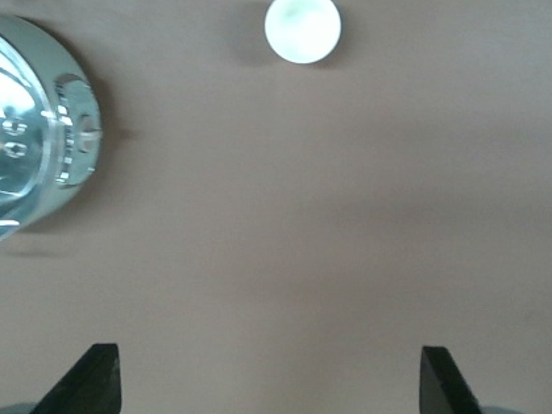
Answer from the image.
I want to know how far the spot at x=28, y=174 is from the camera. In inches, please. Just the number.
22
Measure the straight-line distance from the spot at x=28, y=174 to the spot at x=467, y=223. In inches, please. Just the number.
21
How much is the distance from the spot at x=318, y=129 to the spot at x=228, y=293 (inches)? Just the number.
10
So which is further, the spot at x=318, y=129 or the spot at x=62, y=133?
spot at x=318, y=129
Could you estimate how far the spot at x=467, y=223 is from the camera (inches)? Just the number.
26
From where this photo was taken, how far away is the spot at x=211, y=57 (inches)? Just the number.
24
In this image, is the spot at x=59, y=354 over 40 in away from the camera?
Nope.
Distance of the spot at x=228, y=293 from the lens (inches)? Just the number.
27
